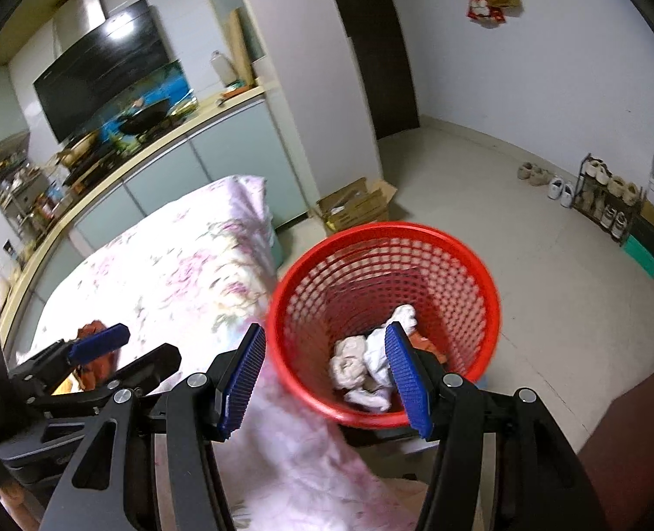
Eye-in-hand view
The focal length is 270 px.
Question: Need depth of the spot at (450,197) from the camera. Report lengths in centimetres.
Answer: The depth of the spot at (450,197) is 129.9 cm.

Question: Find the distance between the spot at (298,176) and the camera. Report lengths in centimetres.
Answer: In this image, the depth of the spot at (298,176) is roughly 128.0 cm.

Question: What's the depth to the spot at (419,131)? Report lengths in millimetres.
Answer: From the lens, the spot at (419,131) is about 1986 mm away.

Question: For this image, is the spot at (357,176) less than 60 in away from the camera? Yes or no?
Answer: yes

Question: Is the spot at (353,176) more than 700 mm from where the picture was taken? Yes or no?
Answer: yes

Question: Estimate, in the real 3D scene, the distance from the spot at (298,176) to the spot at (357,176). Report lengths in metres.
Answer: Measured point to point, the spot at (298,176) and the spot at (357,176) are 0.314 m apart.

